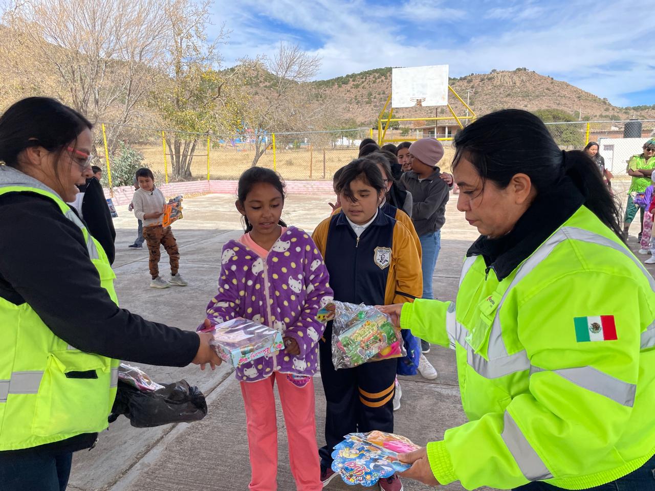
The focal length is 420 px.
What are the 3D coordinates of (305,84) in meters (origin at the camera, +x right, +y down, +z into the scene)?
(-1.48, -10.96, 28.67)

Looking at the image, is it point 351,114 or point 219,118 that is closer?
point 219,118

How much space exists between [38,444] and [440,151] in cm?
349

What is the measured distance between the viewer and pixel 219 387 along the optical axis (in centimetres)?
335

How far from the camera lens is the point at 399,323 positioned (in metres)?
1.98

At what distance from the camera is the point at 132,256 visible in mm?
7668

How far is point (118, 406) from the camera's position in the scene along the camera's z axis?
161cm

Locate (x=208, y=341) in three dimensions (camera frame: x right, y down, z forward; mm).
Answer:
(-453, 366, 1598)

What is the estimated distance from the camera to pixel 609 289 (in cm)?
90

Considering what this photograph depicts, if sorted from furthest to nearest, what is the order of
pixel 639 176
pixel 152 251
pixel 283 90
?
1. pixel 283 90
2. pixel 639 176
3. pixel 152 251

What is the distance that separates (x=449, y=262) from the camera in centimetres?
681

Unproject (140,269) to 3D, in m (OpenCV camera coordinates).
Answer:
(-3.03, 0.39, 6.82)

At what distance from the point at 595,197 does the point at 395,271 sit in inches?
52.6

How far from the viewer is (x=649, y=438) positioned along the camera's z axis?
1.03 m

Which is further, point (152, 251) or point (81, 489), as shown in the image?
point (152, 251)

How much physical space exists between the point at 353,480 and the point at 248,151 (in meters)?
20.9

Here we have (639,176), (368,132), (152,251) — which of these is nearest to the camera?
(152,251)

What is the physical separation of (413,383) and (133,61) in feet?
65.1

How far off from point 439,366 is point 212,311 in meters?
2.39

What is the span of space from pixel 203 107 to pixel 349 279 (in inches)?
818

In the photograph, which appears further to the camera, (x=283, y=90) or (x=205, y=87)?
(x=283, y=90)

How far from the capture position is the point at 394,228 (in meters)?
2.40

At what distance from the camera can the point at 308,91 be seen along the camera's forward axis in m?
30.2
